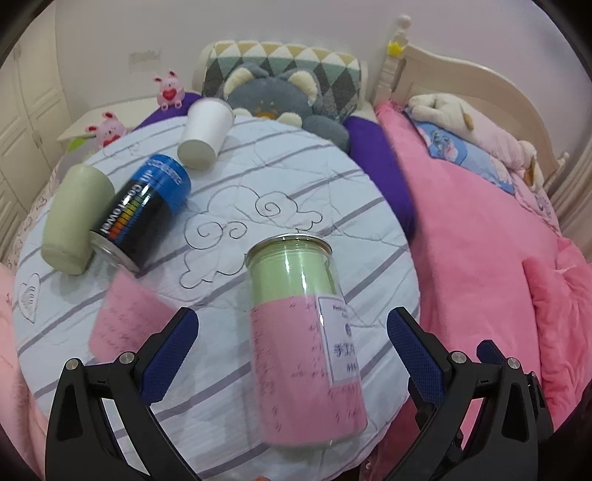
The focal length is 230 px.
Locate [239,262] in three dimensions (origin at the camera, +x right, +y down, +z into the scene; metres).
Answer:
(-0.047, 0.017, 0.204)

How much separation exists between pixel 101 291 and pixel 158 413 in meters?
0.128

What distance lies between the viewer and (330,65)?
2.321ft

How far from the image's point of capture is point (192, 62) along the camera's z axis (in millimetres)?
823

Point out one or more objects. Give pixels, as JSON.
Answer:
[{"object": "clear pink-and-green jar", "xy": [303, 333]}]

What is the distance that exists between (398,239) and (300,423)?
22.0cm

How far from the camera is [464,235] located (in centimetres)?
48.6

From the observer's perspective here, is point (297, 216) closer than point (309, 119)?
Yes

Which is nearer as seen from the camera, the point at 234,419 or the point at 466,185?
the point at 234,419

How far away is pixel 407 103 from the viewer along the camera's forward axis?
0.851 metres

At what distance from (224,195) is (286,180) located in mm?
79

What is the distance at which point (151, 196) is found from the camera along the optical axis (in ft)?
0.568

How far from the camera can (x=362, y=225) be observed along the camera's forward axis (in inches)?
9.73

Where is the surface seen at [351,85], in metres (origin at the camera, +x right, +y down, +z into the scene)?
(0.245, -0.641, 0.739)

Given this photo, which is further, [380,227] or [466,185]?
[466,185]

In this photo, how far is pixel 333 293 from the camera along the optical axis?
0.137 metres

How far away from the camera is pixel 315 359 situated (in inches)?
4.26
